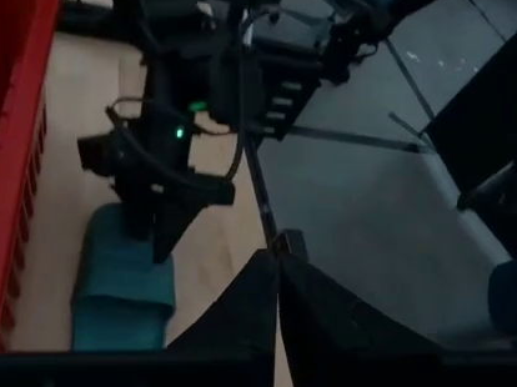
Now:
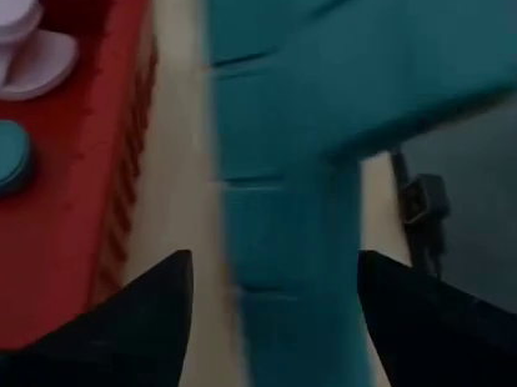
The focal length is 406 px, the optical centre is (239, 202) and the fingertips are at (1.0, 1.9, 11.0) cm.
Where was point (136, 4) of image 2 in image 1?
[34, 89]
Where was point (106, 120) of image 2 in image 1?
[7, 192]
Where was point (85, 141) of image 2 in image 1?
out of view
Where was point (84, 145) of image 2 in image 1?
out of view
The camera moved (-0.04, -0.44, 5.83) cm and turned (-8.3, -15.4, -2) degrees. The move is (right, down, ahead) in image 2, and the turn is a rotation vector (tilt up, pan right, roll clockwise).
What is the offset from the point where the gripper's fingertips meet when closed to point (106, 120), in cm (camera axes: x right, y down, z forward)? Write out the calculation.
Match in image 1: (7, 192)
Lens distortion: small, but there's too little parallax to triangulate reliably
Depth ≈ 23.8 cm
Right of the camera = (x - centre x) · depth / focal length = (106 - 239) · 23.8 / 406 = -7.8 cm
Down from the camera = (y - centre y) · depth / focal length = (120 - 202) · 23.8 / 406 = -4.8 cm
Offset = (right, down, depth) - fingertips = (-7.8, -4.8, 23.8) - (1.0, 1.9, 11.0) = (-8.8, -6.7, 12.8) cm
If I closed now, would that point be between the fingertips? no
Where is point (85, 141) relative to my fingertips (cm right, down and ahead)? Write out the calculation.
Match in image 1: out of view, so can't triangulate
Depth ≈ 23.3 cm
Right of the camera = (x - centre x) · depth / focal length = (85 - 239) · 23.3 / 406 = -8.8 cm
Down from the camera = (y - centre y) · depth / focal length = (141 - 202) · 23.3 / 406 = -3.5 cm
Offset = (right, down, depth) - fingertips = (-8.8, -3.5, 23.3) - (1.0, 1.9, 11.0) = (-9.8, -5.4, 12.3) cm
If I closed now, would that point be between the fingertips? no
